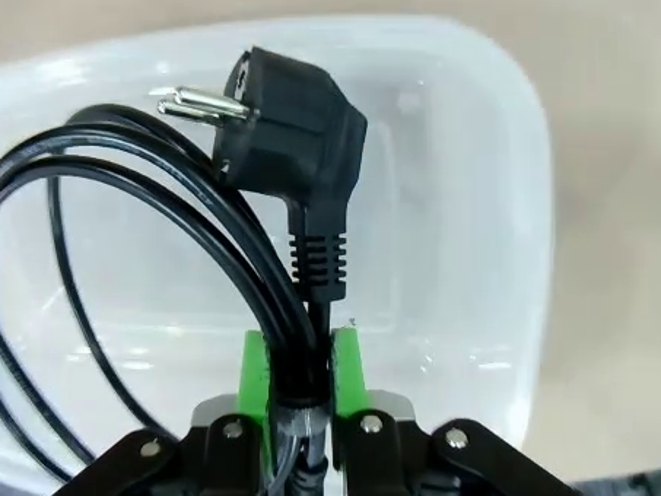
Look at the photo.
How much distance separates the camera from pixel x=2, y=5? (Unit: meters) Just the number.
0.249

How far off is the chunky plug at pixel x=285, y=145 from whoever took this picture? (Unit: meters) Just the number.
0.120

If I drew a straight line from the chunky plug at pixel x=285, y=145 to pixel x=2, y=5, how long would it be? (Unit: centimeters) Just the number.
25.5

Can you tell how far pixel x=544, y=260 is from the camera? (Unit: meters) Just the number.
0.156

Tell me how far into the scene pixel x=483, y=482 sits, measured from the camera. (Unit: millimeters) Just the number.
93

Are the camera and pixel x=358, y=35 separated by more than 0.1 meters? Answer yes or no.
Yes

